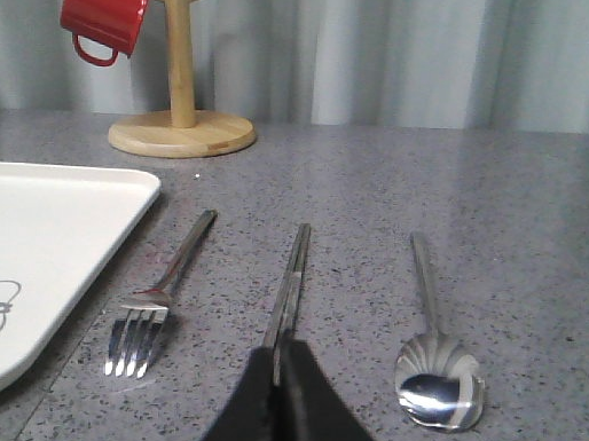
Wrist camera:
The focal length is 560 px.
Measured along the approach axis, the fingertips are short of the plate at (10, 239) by 237 mm.
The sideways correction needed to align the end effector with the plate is 170 mm left.
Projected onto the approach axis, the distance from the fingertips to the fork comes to 136 mm.
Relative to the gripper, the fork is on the left.
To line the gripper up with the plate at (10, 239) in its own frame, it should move 170 mm left and 60 mm down.
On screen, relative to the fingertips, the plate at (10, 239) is higher.
